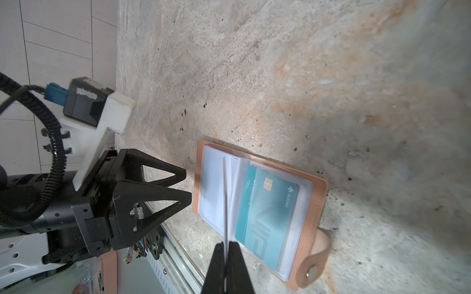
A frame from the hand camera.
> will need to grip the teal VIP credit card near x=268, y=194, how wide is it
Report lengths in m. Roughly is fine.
0.06
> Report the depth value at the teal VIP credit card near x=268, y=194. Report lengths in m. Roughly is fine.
0.16
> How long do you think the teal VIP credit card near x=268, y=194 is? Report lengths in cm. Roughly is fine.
9
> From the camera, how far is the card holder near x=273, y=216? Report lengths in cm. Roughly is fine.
16
